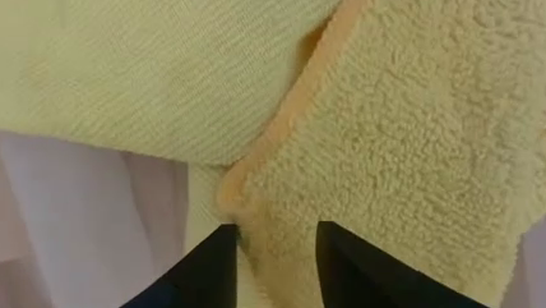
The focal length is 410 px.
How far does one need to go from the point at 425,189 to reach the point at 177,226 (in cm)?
8.2

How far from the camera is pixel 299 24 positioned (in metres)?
0.108

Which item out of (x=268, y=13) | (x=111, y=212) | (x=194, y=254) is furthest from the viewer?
(x=111, y=212)

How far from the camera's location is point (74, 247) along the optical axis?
0.144 m

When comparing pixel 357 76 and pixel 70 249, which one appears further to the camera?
pixel 70 249

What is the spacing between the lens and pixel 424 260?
11.6 centimetres

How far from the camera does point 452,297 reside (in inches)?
2.65

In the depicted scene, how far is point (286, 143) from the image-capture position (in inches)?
4.35

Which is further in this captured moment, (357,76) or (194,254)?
(357,76)

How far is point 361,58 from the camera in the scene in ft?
0.357

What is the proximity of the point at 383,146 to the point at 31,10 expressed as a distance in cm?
10.7

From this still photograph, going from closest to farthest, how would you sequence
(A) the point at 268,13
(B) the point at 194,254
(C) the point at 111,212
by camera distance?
(B) the point at 194,254 → (A) the point at 268,13 → (C) the point at 111,212

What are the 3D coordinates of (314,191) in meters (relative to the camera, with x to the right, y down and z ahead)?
(0.011, 0.010, 0.113)

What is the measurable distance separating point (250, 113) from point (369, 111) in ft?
0.101

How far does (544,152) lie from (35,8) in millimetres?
147

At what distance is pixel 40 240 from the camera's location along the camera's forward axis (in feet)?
0.470

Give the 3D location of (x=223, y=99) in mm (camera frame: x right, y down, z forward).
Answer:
(-13, -15, 110)

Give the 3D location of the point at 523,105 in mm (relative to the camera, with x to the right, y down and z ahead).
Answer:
(64, -12, 112)

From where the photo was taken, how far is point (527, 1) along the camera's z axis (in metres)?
0.108

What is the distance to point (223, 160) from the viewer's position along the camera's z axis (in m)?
0.115

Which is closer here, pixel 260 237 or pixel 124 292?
pixel 260 237

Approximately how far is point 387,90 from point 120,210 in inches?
3.81

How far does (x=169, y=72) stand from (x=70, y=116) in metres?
0.033
